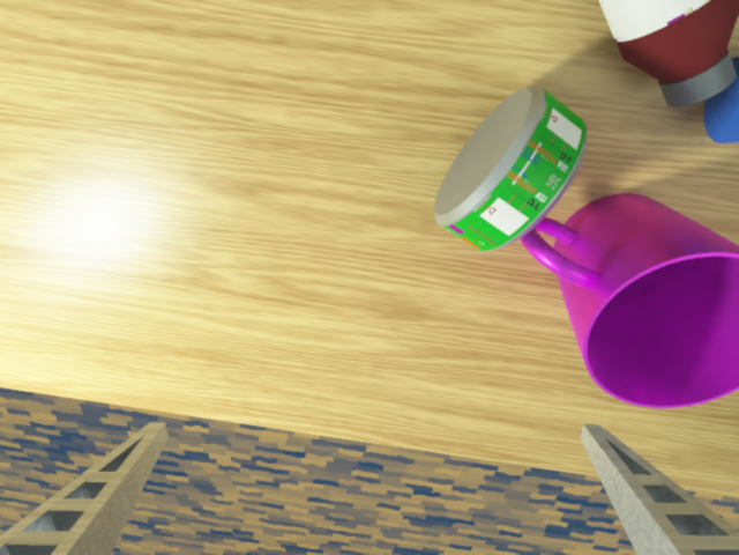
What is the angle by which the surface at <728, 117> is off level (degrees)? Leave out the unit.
90
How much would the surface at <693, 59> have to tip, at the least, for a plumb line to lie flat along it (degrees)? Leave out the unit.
57
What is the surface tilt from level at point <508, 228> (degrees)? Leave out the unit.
19
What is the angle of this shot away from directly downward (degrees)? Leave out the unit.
31
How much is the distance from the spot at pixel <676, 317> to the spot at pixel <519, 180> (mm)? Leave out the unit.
162
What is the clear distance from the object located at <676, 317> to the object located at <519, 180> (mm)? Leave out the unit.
6
